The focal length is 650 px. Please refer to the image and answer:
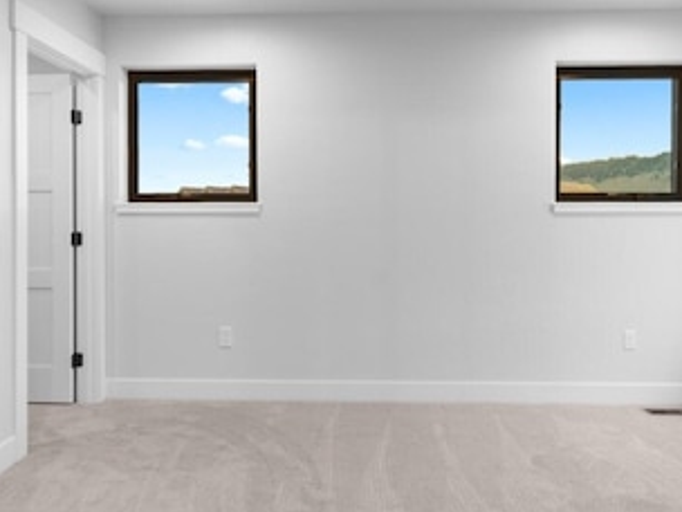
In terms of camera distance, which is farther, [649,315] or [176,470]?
[649,315]

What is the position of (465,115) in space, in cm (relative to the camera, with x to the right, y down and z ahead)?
(78, -88, 403)

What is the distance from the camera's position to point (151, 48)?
408 cm

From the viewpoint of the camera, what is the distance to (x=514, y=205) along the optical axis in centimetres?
405

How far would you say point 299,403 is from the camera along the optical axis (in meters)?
4.08

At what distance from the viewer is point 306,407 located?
3991mm

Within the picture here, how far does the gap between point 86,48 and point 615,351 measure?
3679 millimetres

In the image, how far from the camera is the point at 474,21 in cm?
400

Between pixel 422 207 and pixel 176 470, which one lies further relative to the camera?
pixel 422 207

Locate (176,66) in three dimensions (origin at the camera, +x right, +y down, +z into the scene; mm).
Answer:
(-1054, -1216, 4099)

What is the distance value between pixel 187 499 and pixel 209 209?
6.28ft

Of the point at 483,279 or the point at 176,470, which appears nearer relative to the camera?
the point at 176,470

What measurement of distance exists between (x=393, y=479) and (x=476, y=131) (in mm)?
2170

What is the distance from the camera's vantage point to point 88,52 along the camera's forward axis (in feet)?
12.4

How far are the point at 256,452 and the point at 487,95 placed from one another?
2.49 metres

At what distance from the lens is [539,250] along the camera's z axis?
4.06 meters

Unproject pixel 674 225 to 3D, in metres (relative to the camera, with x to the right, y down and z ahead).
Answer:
(2.06, -0.19, 4.03)

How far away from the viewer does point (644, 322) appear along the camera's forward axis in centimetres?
406

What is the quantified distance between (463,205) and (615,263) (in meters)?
1.01

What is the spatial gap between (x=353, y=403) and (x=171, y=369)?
117cm

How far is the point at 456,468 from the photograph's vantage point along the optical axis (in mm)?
3042
